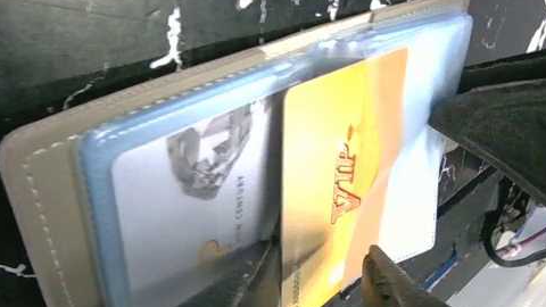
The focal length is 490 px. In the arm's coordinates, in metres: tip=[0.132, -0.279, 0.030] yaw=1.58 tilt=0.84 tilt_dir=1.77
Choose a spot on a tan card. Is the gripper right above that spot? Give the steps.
Tan card: at (340, 175)
Where the gripper would land: (307, 243)
Error right in the picture ≈ 0.016 m
Error up in the picture ≈ 0.016 m
Picture right, in the arm's axes = (cos(yaw), sin(yaw)) = (cos(1.58), sin(1.58)) = (-0.009, 1.000)
Picture up, in the arm's axes = (-sin(yaw), cos(yaw)) = (-1.000, -0.009)
Move = error right × picture right + error up × picture up = 0.016 × (-0.009, 1.000) + 0.016 × (-1.000, -0.009) = (-0.016, 0.016) m
Target = tip + move = (0.132, -0.279) + (-0.016, 0.016) = (0.116, -0.263) m
Distance to move = √((-0.016)² + 0.016²) = 0.023 m
Lined up (within 0.02 m)? 0.023 ≥ 0.02, so no
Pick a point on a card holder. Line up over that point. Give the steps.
Card holder: at (34, 188)
Where the gripper would land: (307, 243)
Error right in the picture ≈ -0.059 m
Error up in the picture ≈ 0.054 m
Picture right, in the arm's axes = (cos(yaw), sin(yaw)) = (cos(1.58), sin(1.58)) = (-0.009, 1.000)
Picture up, in the arm's axes = (-sin(yaw), cos(yaw)) = (-1.000, -0.009)
Move = error right × picture right + error up × picture up = -0.059 × (-0.009, 1.000) + 0.054 × (-1.000, -0.009) = (-0.053, -0.059) m
Target = tip + move = (0.132, -0.279) + (-0.053, -0.059) = (0.079, -0.338) m
Distance to move = √((-0.053)² + (-0.059)²) = 0.079 m
Already lined up (within 0.02 m)? 0.079 ≥ 0.02, so no
